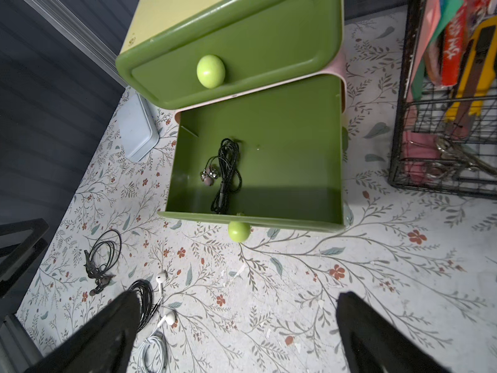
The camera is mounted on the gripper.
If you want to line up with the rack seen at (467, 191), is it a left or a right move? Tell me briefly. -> From what I can see, right.
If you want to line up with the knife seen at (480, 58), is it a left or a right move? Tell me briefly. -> From what I can see, right.
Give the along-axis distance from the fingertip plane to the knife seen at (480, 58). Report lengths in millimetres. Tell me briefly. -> Approximately 214 mm.
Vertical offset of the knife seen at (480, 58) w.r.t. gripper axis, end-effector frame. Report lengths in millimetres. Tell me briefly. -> Go 100 mm up.
